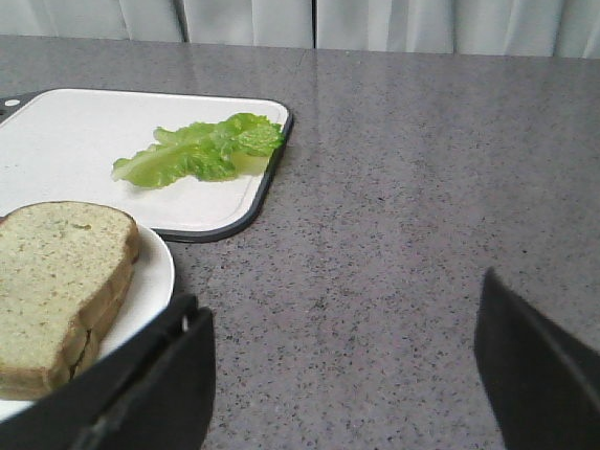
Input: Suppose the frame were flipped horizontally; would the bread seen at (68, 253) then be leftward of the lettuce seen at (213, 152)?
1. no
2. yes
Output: 1
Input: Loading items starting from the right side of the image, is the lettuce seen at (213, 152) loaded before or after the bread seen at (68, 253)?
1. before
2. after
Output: 1
